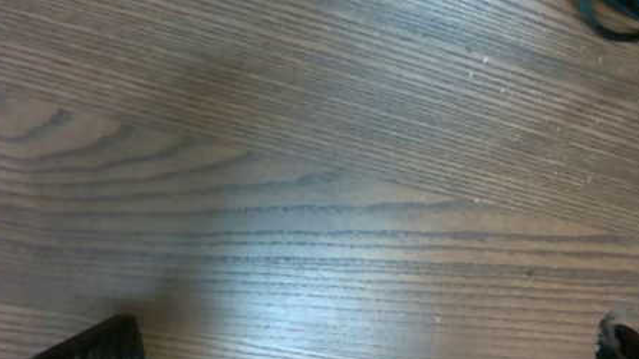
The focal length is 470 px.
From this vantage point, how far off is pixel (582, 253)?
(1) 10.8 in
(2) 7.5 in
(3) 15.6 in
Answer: 1
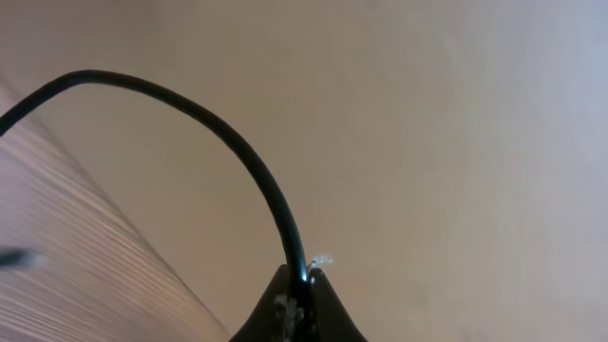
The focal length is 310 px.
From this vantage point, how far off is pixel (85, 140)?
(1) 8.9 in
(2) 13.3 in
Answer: 2
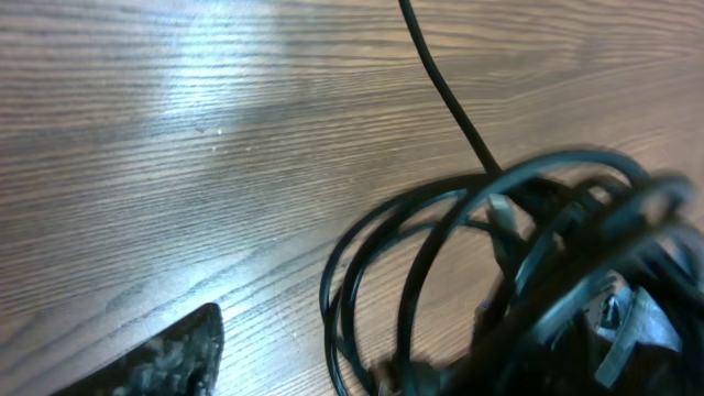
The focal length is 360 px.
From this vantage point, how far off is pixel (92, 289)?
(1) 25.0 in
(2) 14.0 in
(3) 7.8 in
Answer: 3
